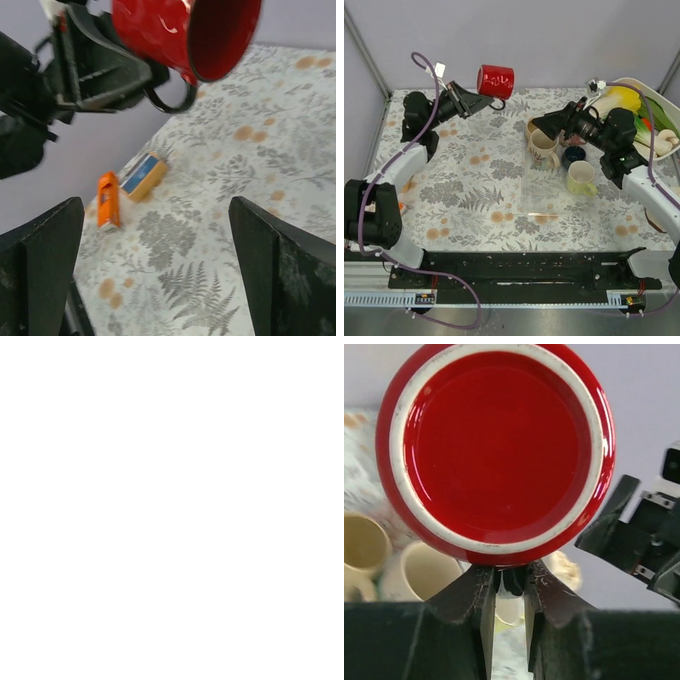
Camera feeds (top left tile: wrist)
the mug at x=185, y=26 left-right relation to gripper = right
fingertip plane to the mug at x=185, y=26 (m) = 0.107
